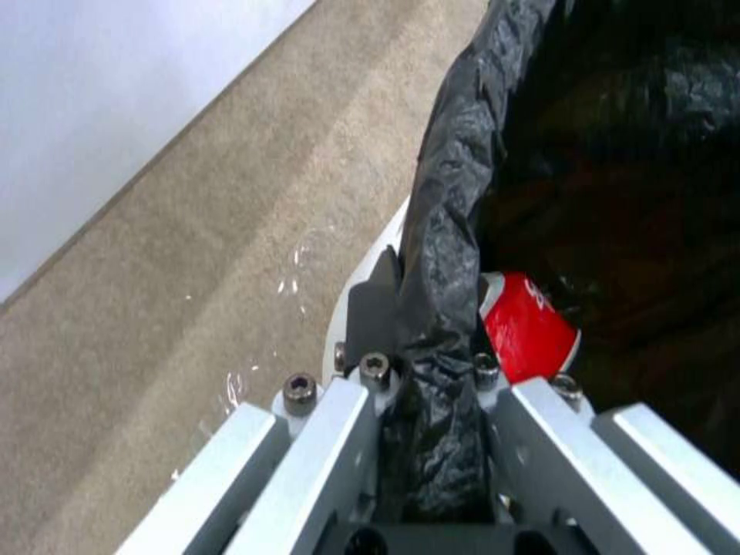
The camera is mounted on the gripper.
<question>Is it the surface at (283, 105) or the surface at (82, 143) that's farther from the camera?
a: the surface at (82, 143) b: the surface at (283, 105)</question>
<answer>b</answer>
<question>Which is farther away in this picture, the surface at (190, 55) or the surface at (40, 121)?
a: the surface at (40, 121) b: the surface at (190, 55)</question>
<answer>b</answer>
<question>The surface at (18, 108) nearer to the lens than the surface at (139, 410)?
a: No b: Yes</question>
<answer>b</answer>
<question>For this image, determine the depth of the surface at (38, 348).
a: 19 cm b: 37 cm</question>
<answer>b</answer>
